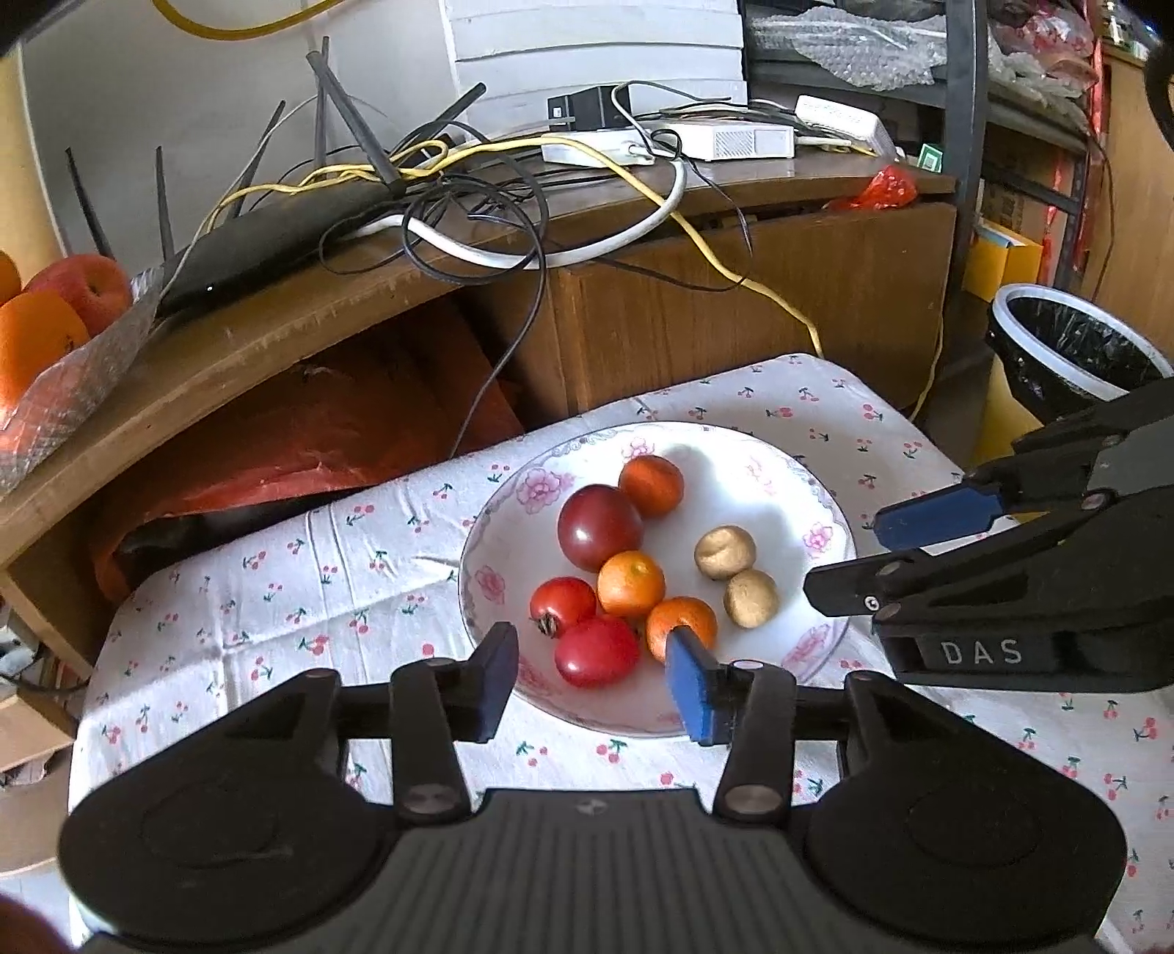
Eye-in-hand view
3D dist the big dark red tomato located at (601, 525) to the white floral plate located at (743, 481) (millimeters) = 88
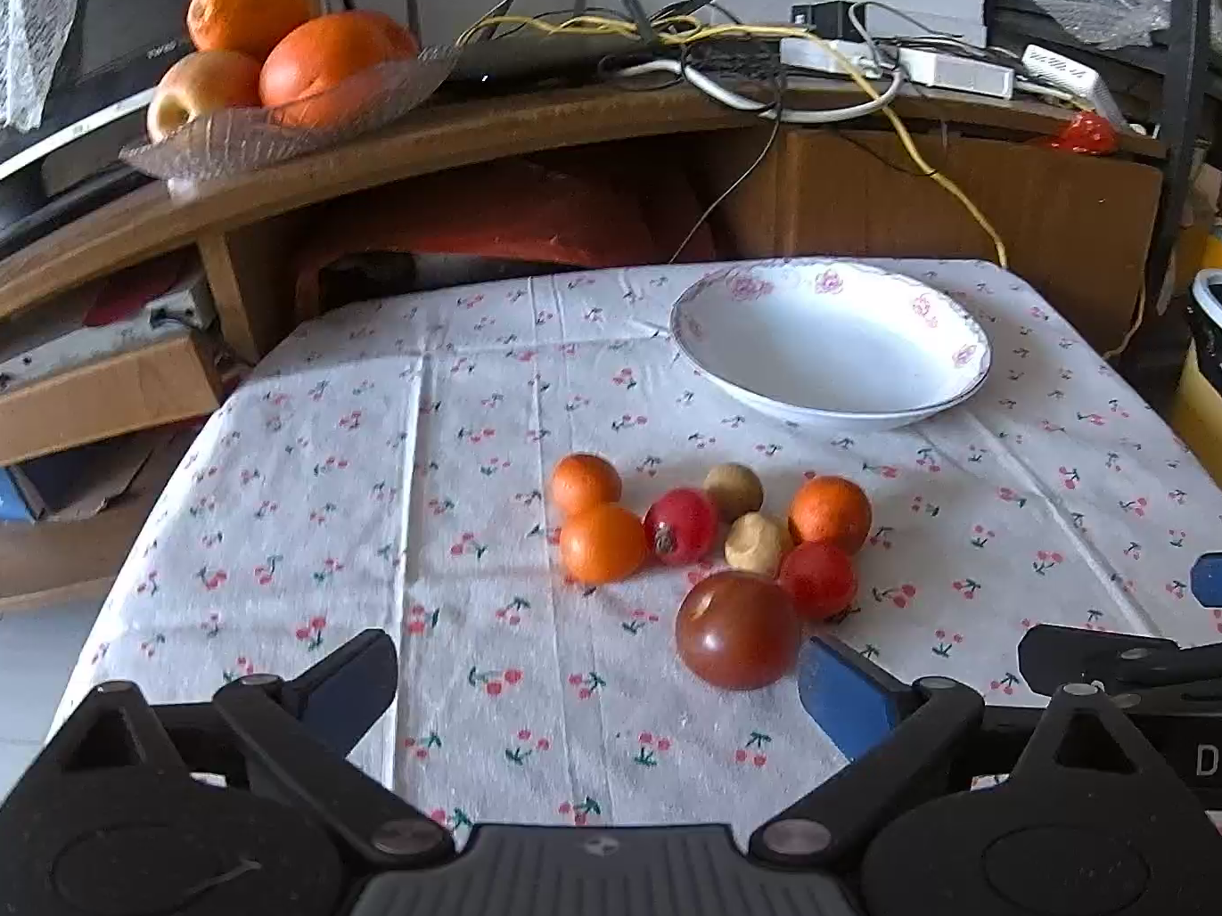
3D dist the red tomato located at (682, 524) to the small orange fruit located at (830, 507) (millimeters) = 58
